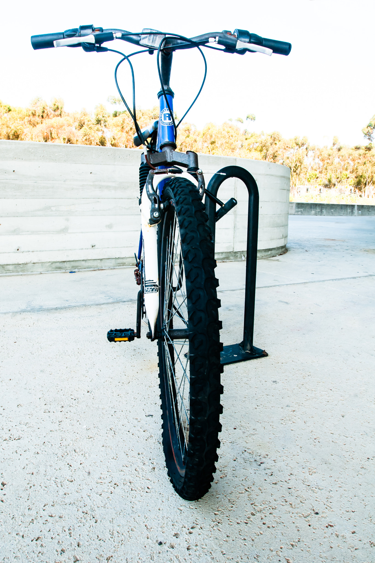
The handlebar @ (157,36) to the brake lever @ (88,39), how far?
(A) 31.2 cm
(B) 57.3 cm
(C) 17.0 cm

C

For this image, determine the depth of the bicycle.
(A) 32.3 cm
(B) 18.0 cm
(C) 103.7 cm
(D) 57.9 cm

C

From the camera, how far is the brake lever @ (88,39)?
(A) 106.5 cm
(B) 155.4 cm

A

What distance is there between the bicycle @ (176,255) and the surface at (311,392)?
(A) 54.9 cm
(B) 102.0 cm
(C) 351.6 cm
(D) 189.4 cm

A

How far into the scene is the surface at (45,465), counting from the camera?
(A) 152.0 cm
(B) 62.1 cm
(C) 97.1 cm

C

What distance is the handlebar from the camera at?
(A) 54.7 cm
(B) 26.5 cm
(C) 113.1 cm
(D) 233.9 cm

C

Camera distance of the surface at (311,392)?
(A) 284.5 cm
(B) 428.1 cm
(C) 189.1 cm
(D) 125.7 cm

D

